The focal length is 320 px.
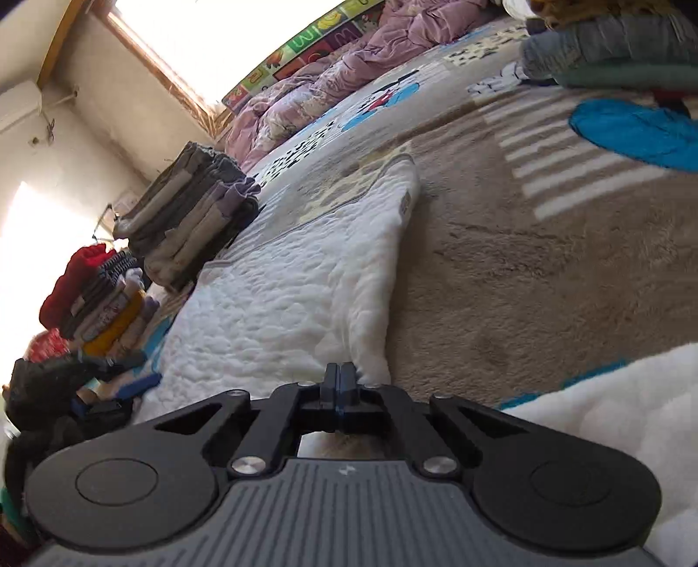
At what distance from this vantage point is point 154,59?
1.353m

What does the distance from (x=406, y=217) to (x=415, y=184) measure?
3.5cm

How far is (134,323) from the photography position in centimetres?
57.0

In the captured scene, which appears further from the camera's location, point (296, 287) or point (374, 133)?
point (374, 133)

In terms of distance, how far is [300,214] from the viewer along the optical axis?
14.36 inches

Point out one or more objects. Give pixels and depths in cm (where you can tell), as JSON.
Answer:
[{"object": "cartoon-print carpet", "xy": [523, 271], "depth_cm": 12.1}, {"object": "window", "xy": [217, 39]}, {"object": "fluffy white cloth", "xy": [611, 414], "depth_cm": 5.4}]

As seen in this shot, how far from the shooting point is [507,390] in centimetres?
9.5

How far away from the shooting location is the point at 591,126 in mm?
142

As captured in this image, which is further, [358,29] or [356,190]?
[358,29]

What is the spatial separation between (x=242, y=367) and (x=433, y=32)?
126.9 centimetres

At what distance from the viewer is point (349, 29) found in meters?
1.183

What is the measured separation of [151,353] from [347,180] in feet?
1.173

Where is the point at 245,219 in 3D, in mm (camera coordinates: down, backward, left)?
(-129, -532, 171)

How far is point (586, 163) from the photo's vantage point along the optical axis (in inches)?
5.04

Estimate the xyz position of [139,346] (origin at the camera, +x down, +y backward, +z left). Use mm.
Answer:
(97, -513, 381)

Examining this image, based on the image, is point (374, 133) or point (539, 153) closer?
point (539, 153)

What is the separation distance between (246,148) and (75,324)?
3.973 ft

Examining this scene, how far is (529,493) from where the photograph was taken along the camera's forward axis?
4.3cm
